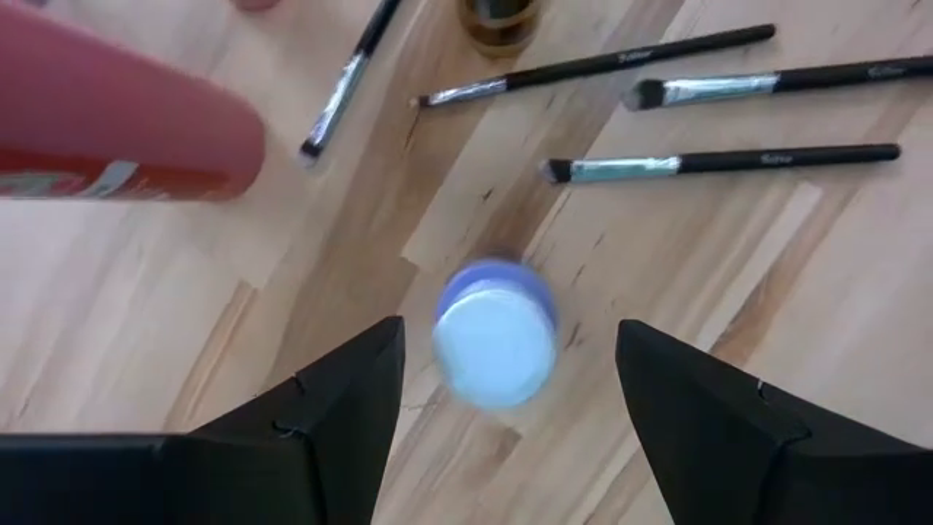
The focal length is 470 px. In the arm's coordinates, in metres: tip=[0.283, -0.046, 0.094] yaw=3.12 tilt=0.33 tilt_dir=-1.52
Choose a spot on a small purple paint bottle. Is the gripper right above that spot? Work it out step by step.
Small purple paint bottle: pixel (496, 334)
Going straight down, the gripper lands at: (513, 348)
Error right in the picture ≈ -0.004 m
Error up in the picture ≈ 0.004 m
Picture right, in the arm's axes = (cos(yaw), sin(yaw)) = (cos(3.12), sin(3.12)) = (-1.000, 0.022)
Picture up, in the arm's axes = (-sin(yaw), cos(yaw)) = (-0.022, -1.000)
Move = error right × picture right + error up × picture up = -0.004 × (-1.000, 0.022) + 0.004 × (-0.022, -1.000) = (0.004, -0.004) m
New position = tip + move = (0.283, -0.046) + (0.004, -0.004) = (0.287, -0.050) m
Length of the move = √(0.004² + (-0.004)²) = 0.006 m
Lined up (within 0.02 m)? 0.006 < 0.02, so yes
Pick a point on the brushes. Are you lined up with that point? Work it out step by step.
Brushes: pixel (728, 165)
Going straight down, the gripper lands at: (513, 348)
Error right in the picture ≈ 0.089 m
Error up in the picture ≈ 0.057 m
Picture right, in the arm's axes = (cos(yaw), sin(yaw)) = (cos(3.12), sin(3.12)) = (-1.000, 0.022)
Picture up, in the arm's axes = (-sin(yaw), cos(yaw)) = (-0.022, -1.000)
Move = error right × picture right + error up × picture up = 0.089 × (-1.000, 0.022) + 0.057 × (-0.022, -1.000) = (-0.090, -0.055) m
New position = tip + move = (0.283, -0.046) + (-0.090, -0.055) = (0.193, -0.101) m
Length of the move = √((-0.090)² + (-0.055)²) = 0.105 m
Lined up (within 0.02 m)? 0.105 ≥ 0.02, so no
